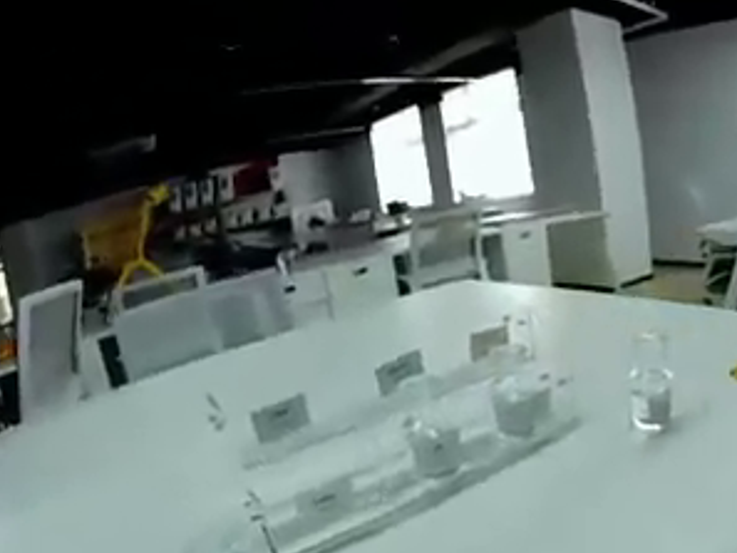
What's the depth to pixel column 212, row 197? 5.676 m
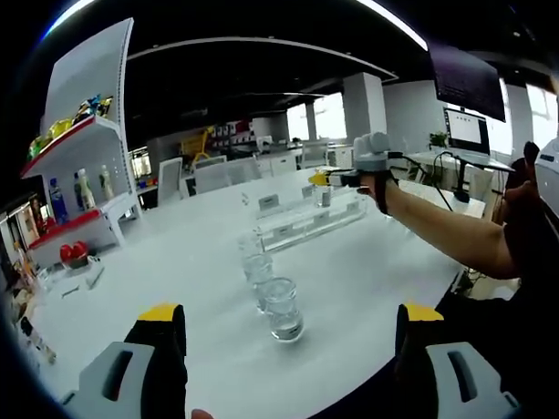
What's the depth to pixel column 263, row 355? 0.197 m
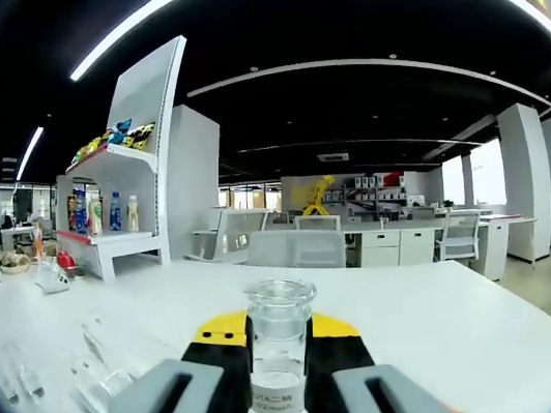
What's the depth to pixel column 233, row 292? 0.643 m
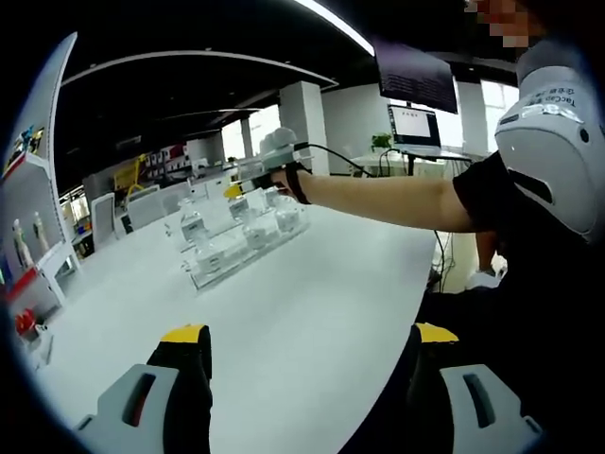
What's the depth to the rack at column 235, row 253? 0.390 m
